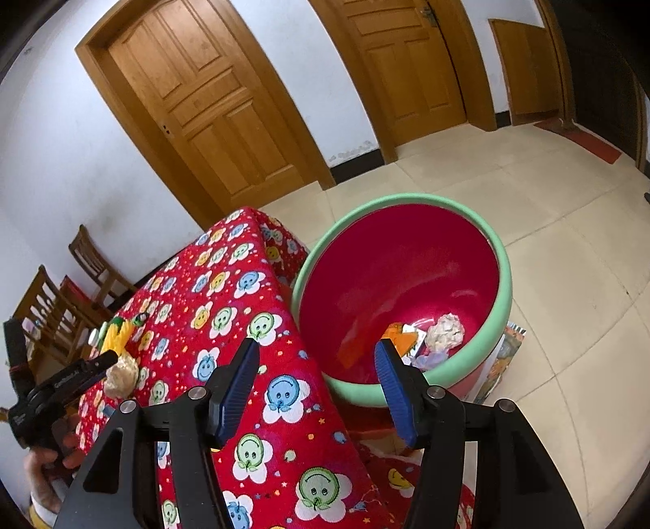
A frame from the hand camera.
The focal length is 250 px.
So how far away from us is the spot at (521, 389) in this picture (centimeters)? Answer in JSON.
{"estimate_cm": 44.7}
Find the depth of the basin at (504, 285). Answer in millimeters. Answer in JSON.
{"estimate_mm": 157}
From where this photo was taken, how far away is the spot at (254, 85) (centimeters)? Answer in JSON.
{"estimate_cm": 117.8}
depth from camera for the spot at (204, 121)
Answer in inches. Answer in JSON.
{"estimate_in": 51.0}
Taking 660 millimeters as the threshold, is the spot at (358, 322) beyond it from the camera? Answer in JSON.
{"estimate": false}
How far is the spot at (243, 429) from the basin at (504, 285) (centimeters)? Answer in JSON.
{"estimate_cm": 22.7}
